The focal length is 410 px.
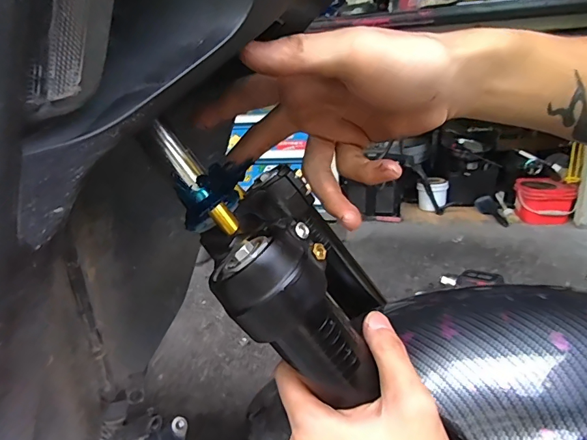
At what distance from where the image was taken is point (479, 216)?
169.9 centimetres

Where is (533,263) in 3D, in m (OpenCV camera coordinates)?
(0.756, 0.135, 1.381)

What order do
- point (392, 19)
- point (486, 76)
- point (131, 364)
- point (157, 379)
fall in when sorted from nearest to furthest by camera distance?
1. point (486, 76)
2. point (131, 364)
3. point (157, 379)
4. point (392, 19)

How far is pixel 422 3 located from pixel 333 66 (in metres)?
1.285

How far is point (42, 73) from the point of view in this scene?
0.424 feet

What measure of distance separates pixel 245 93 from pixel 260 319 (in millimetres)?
133

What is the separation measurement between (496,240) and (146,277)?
1339mm

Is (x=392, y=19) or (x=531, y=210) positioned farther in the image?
(x=531, y=210)

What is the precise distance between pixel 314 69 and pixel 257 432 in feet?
1.024

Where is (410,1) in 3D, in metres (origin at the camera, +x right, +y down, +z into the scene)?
(0.363, -0.687, 1.316)

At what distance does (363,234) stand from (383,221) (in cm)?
18.1

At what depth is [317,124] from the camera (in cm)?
26.5

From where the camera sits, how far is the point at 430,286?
4.003 ft

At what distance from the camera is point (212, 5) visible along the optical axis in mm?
166

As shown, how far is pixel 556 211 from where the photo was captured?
159.0 centimetres

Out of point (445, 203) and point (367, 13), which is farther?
point (445, 203)

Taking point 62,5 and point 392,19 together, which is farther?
point 392,19

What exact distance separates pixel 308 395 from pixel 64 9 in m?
0.231

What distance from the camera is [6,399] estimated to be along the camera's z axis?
0.171 metres

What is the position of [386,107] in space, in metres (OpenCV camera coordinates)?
(0.049, -0.060, 0.224)

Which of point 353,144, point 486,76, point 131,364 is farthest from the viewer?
point 131,364

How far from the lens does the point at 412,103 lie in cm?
22.4

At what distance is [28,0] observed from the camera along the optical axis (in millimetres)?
117
